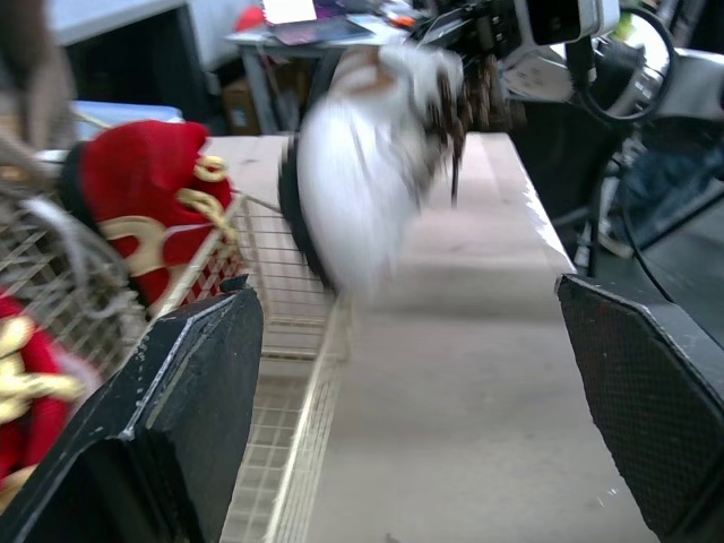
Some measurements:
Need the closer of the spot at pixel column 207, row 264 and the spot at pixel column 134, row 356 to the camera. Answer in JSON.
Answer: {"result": "spot at pixel column 134, row 356"}
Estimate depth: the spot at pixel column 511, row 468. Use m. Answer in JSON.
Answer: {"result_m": 0.275}
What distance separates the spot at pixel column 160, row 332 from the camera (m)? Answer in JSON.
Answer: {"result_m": 0.069}
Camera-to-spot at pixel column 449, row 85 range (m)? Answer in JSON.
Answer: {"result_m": 0.221}
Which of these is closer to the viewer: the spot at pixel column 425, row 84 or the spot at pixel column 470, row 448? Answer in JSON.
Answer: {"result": "spot at pixel column 425, row 84"}
